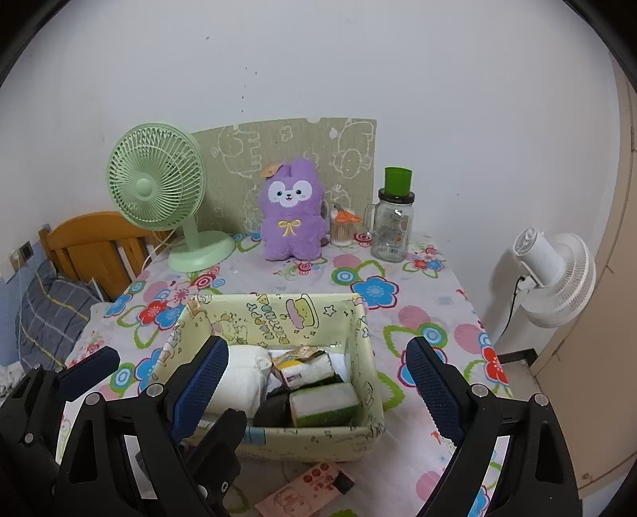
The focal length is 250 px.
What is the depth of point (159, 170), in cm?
32.2
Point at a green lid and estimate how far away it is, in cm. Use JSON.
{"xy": [398, 181], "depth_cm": 40.4}
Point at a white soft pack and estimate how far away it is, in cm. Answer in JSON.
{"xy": [239, 378], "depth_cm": 23.5}
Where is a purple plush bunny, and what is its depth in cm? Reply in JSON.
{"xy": [293, 211], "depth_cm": 46.9}
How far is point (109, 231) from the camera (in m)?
0.60
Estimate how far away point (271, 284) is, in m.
0.44
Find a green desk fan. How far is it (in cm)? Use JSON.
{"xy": [159, 187], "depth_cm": 33.7}
